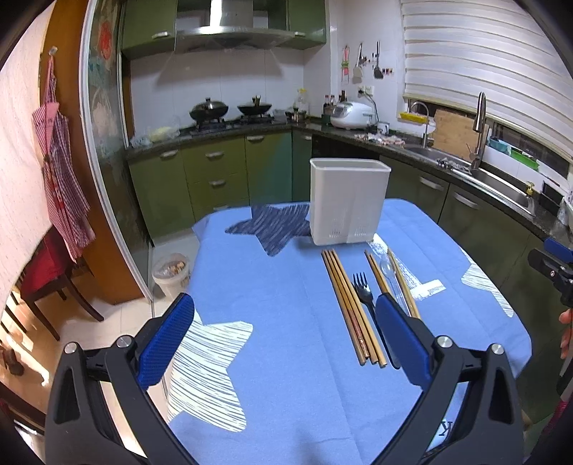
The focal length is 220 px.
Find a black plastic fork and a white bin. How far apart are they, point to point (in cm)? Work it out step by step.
Black plastic fork: at (361, 284), depth ≈ 34.2 cm
White bin: at (347, 187), depth ≈ 36.4 cm
Offset across the image ≈ 16.4 cm
Depth offset = 36.4 - 34.2 = 2.2 cm
Straight-line distance = √(offset across the image² + depth offset²) = √(16.4² + 2.2²) = 16.5 cm
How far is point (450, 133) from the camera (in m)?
0.963
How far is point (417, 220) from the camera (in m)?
0.510
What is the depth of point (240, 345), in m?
0.258
